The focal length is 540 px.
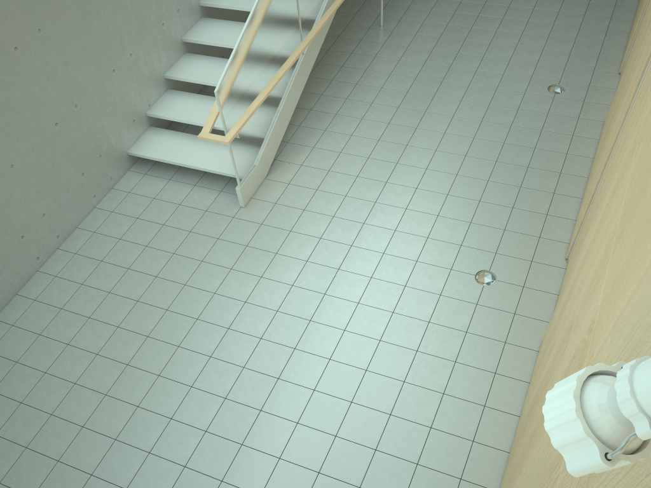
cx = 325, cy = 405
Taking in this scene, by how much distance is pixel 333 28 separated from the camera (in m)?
7.26

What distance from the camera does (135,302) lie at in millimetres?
4987

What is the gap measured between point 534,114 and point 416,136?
1.33m

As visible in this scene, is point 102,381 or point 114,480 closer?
point 114,480

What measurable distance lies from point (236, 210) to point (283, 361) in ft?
6.61

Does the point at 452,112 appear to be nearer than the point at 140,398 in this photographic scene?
No

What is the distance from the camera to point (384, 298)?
4.77 meters

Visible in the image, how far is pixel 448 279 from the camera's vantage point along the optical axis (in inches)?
190

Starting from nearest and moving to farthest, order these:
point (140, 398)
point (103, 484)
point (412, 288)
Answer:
point (103, 484)
point (140, 398)
point (412, 288)

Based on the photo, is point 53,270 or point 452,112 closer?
point 53,270

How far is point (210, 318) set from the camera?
190 inches

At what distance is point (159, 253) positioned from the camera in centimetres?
530

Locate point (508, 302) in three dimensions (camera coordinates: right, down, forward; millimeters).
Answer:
(1568, -882, 4632)

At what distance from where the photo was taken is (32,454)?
167 inches

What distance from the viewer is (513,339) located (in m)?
4.43

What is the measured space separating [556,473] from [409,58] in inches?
266

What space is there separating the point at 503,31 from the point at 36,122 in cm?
572

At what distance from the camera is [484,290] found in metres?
4.73

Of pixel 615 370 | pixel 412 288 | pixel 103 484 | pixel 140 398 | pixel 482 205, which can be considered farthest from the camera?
pixel 482 205

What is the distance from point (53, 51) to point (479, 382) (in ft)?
15.4

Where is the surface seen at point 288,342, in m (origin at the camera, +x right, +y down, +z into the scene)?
(-0.32, -0.54, 4.61)

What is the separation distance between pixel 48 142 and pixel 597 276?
4.97 m

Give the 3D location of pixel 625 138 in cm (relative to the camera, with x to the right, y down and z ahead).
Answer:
(187, -167, 337)
